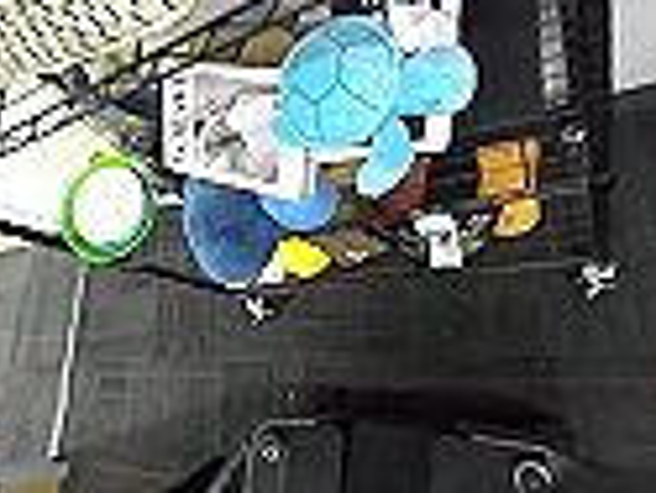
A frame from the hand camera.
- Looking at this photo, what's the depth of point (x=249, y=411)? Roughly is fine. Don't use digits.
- one hundred thirty-eight centimetres
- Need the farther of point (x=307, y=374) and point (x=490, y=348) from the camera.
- point (x=307, y=374)
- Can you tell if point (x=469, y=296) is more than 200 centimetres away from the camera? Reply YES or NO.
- NO
